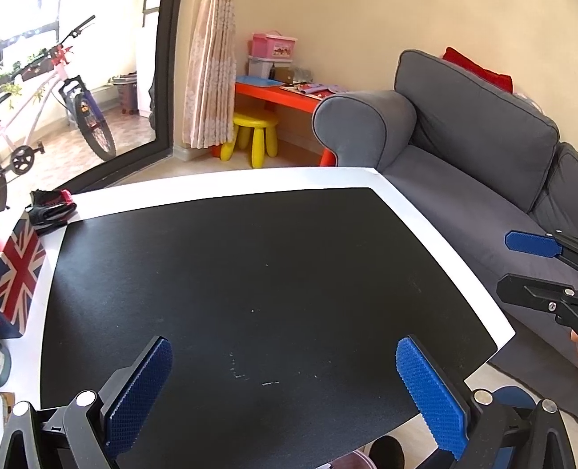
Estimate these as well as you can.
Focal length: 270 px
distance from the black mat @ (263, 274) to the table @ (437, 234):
394 millimetres
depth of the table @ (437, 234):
529 millimetres
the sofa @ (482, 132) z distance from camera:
856 millimetres
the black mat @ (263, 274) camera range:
366 millimetres
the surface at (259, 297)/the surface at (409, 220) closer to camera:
the surface at (259, 297)
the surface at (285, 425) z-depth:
221 millimetres
